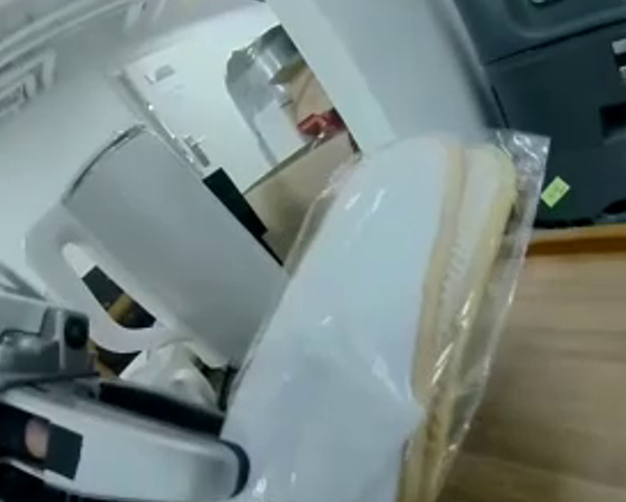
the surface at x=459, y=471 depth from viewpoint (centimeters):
12.5
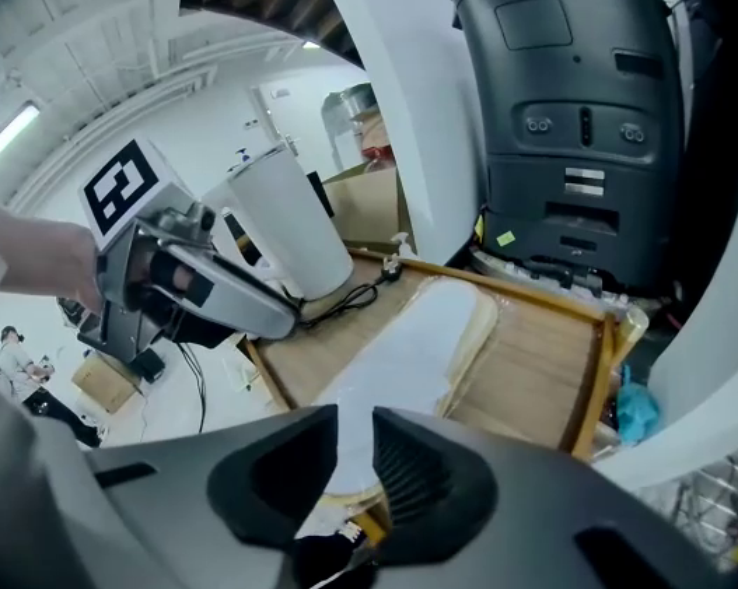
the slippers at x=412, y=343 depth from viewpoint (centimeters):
21.0
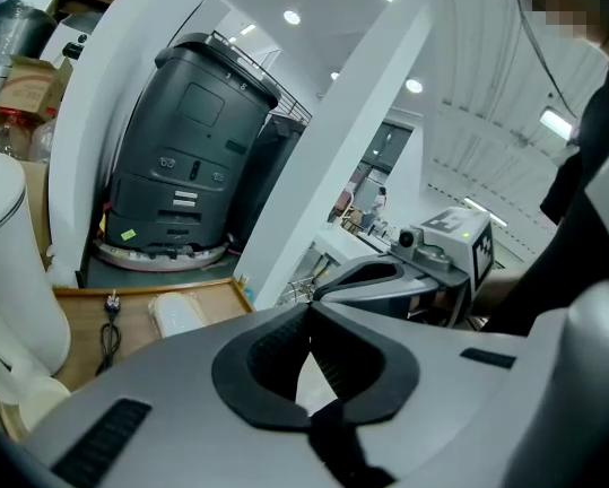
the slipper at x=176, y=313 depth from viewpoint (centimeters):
28.2
